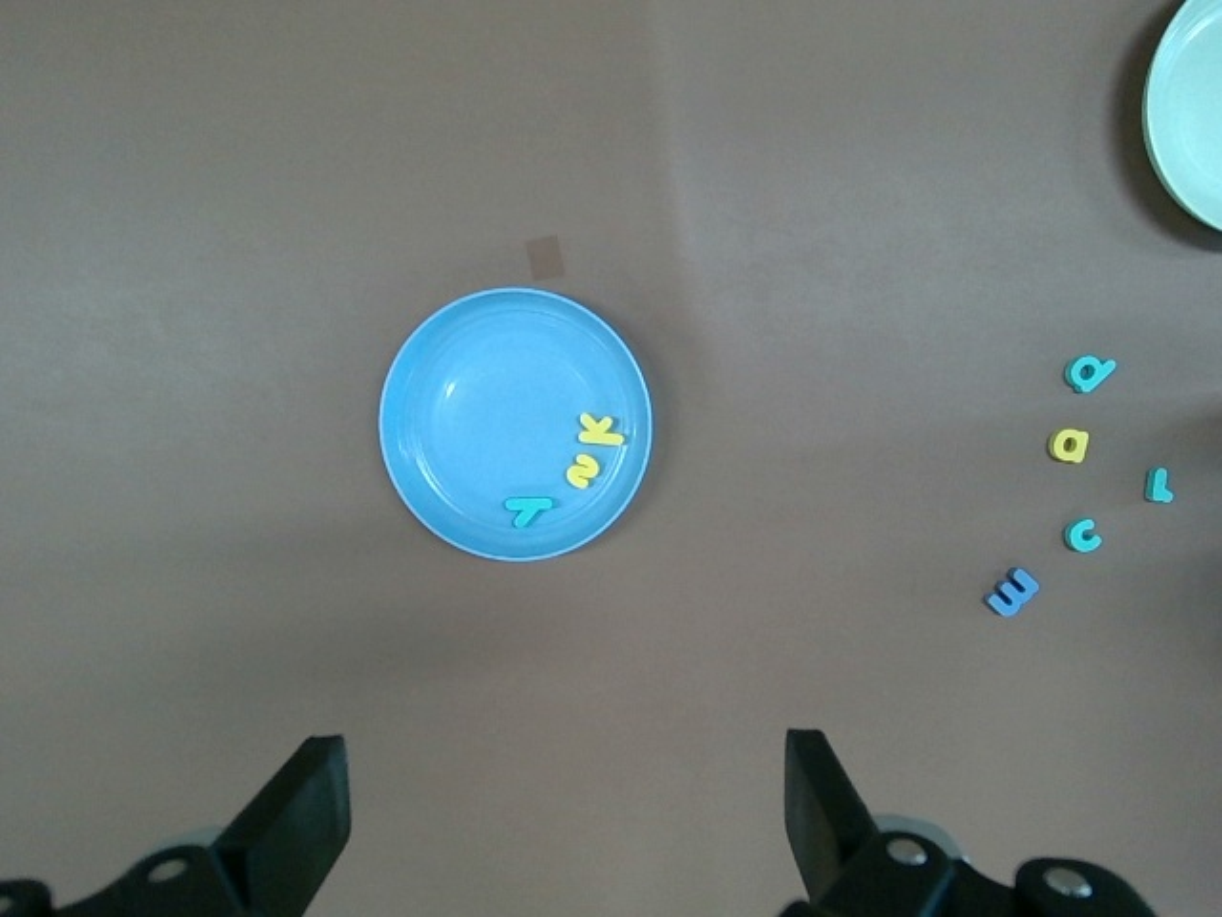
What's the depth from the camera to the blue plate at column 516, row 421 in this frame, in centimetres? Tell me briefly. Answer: Roughly 55.5 cm from the viewpoint.
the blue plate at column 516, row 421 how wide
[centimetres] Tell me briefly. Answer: About 19.7 cm across.
